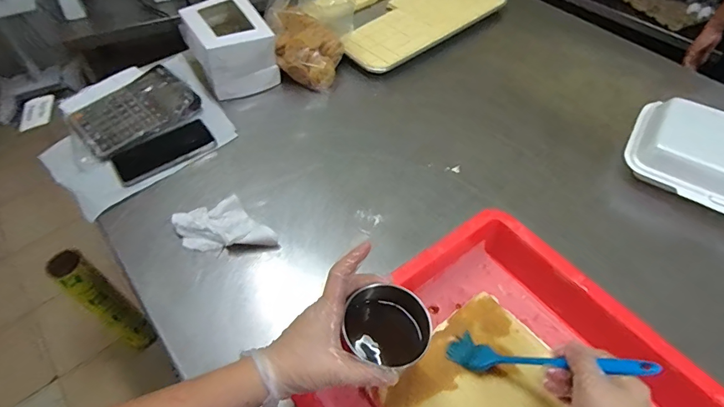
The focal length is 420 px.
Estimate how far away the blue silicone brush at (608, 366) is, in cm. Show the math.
Edges: (450, 343), (654, 376)
Physical span parallel to the image plane ≈ 21.3 cm
Span in the image = √((654 − 450)² + (376 − 343)²) = 207 px
Depth = focal length × physical span / span in the image = 420 × 21.3 / 207 = 43.2 cm
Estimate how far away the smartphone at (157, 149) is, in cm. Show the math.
Edges: (117, 172), (210, 131)
Physical span parallel to the image plane ≈ 17.6 cm
Span in the image = √((210 − 117)² + (172 − 131)²) = 102 px
Depth = focal length × physical span / span in the image = 420 × 17.6 / 102 = 72.5 cm
